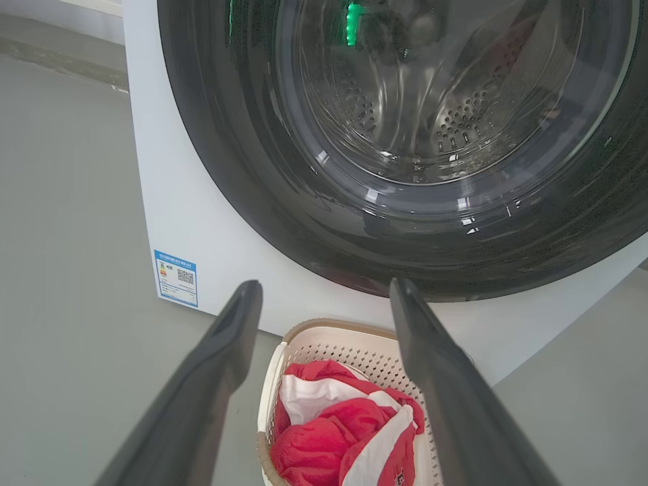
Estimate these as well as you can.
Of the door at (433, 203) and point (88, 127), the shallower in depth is the door at (433, 203).
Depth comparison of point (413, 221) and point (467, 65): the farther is point (413, 221).
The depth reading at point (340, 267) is 402 millimetres.
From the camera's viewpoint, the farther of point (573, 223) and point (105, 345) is point (105, 345).
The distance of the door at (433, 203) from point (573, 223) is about 136 millimetres.
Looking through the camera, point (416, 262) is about 383 millimetres away.
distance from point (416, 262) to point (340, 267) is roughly 89 millimetres
